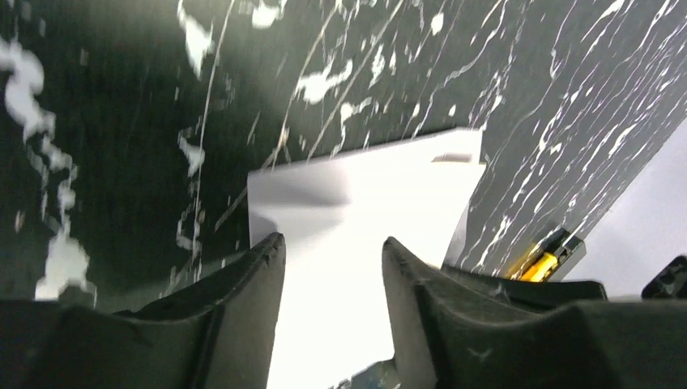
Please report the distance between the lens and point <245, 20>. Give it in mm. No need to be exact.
94 mm.
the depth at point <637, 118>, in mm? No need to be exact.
Maybe 370 mm.
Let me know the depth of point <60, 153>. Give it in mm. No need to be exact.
About 88 mm from the camera.
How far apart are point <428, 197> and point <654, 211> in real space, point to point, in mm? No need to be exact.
Straight line: 594 mm.
